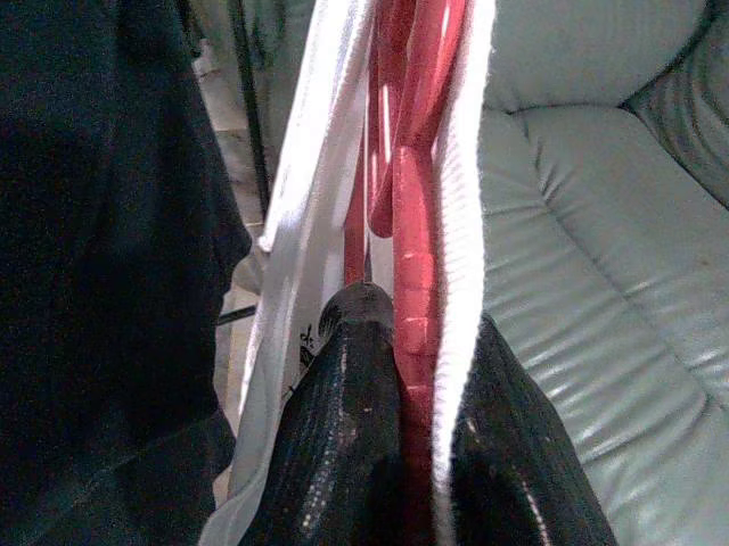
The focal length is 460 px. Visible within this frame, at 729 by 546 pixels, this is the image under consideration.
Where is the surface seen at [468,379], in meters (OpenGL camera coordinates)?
(0.014, -0.015, -0.061)

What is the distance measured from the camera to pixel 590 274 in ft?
1.80

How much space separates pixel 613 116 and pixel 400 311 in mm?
848

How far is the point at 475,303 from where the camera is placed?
63 millimetres

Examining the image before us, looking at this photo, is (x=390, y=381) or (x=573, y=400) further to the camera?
(x=573, y=400)

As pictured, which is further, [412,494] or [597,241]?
[597,241]

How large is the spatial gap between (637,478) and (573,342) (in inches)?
5.24

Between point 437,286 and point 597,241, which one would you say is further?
point 597,241

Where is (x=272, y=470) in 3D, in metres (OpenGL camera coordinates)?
(-0.012, -0.026, -0.060)

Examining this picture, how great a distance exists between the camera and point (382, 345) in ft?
0.22

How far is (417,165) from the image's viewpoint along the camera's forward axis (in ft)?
0.23

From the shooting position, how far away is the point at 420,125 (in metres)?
0.07

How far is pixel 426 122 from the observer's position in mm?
68

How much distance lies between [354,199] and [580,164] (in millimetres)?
636

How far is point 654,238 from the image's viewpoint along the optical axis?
614mm

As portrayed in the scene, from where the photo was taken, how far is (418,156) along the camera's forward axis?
0.07m
